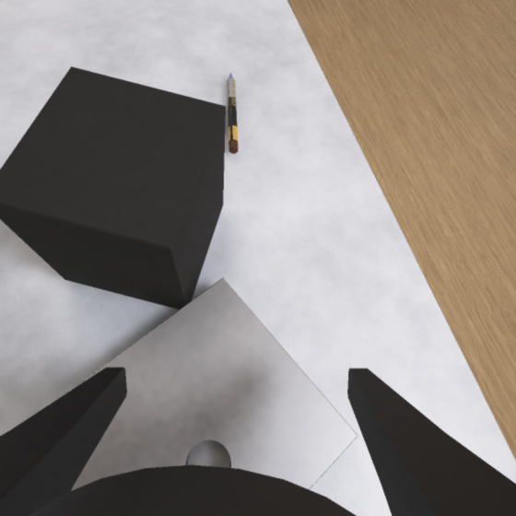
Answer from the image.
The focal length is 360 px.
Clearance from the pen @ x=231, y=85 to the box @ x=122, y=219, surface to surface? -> 5cm
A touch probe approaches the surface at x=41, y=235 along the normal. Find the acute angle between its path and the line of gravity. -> 90°
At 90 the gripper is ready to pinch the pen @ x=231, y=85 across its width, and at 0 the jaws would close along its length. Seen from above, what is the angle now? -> 86°
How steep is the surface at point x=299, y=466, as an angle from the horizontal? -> 0°
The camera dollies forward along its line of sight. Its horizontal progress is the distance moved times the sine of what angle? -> 25°
